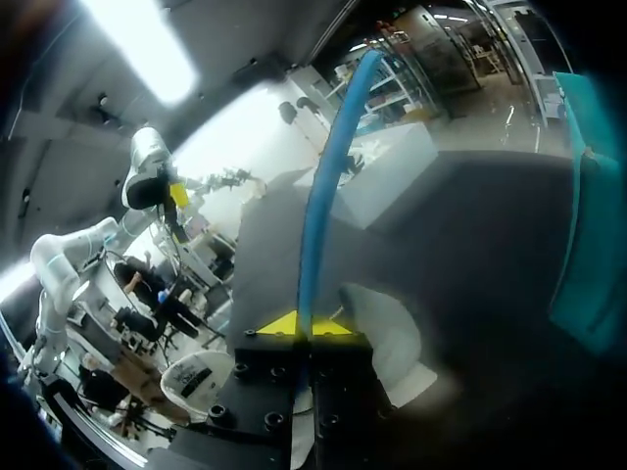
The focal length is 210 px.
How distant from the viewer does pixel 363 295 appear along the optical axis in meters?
0.128

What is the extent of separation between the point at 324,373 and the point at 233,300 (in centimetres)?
56.2

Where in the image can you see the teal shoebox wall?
(588, 225)

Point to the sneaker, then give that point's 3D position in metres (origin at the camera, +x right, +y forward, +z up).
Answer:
(392, 334), at (0.057, 0.119, -0.065)

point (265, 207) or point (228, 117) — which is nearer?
point (265, 207)

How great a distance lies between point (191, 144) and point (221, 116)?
3.021ft

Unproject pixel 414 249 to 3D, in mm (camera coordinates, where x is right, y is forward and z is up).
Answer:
(156, 271, -17)

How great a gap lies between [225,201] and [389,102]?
3879 millimetres

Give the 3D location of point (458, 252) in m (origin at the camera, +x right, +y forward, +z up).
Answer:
(0.193, 0.211, -0.019)

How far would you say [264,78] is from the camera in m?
3.769

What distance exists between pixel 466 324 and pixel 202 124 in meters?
5.019

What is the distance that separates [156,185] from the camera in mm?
303

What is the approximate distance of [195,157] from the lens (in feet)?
12.448

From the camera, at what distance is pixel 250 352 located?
68 millimetres

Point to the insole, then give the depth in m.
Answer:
(328, 176), 0.074 m

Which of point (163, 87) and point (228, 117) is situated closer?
point (163, 87)

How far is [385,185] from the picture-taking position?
385mm

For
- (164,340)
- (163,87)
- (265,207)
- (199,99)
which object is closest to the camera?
(265,207)

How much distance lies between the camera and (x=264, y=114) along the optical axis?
13.168 ft

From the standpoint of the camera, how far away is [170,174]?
0.926ft
